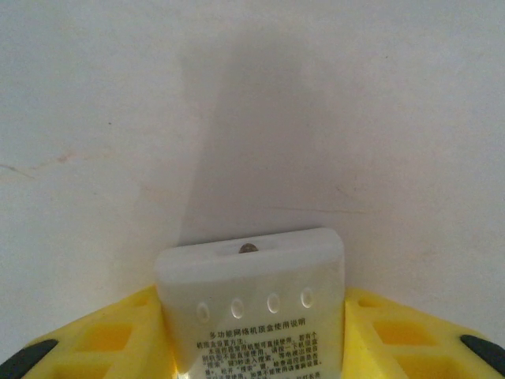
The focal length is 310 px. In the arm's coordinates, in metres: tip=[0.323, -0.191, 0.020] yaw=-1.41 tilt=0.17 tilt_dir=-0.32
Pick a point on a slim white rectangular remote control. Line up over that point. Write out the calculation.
Slim white rectangular remote control: pixel (253, 305)
Going straight down, the gripper lands at: (258, 304)
Gap right in the picture ≈ -0.001 m
Gap up in the picture ≈ 0.010 m
Picture right, in the arm's axes = (cos(yaw), sin(yaw)) = (cos(-1.41), sin(-1.41)) = (0.160, -0.987)
Picture up, in the arm's axes = (-sin(yaw), cos(yaw)) = (0.987, 0.160)
Move = gap right * picture right + gap up * picture up = -0.001 * (0.160, -0.987) + 0.010 * (0.987, 0.160) = (0.010, 0.003) m
Goal = tip + move = (0.323, -0.191) + (0.010, 0.003) = (0.333, -0.188) m
Length of the move = sqrt(0.010^2 + 0.003^2) = 0.010 m
Already lined up (within 0.02 m)? 0.010 < 0.02, so yes
